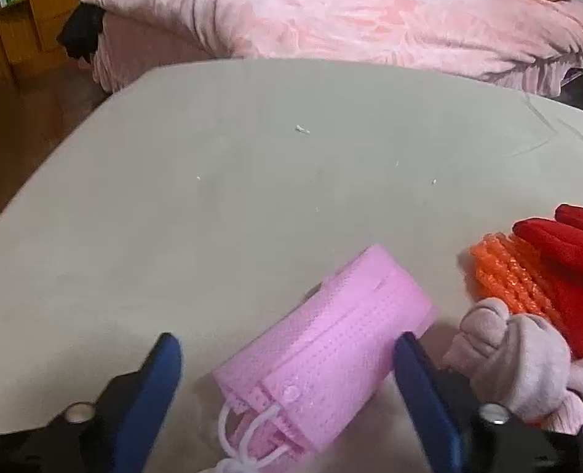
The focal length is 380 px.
**Question:** Compared with the spot at (13, 127), is the spot at (139, 56) farther from the camera?
**Answer:** no

**Question:** please estimate depth for the spot at (91, 63)
Answer in cm. Digits only.
**Answer:** 140.0

**Question:** what depth is the spot at (284, 295) at
Answer in cm. Digits only.
**Answer:** 15.8

**Question:** Which has the lower depth value, the spot at (550, 230) or the spot at (211, 83)?
**Answer:** spot at (550, 230)

**Question:** Tell me the distance between the spot at (284, 295) and the spot at (139, 56). Answer in cm. Digits only.
**Answer:** 97.6

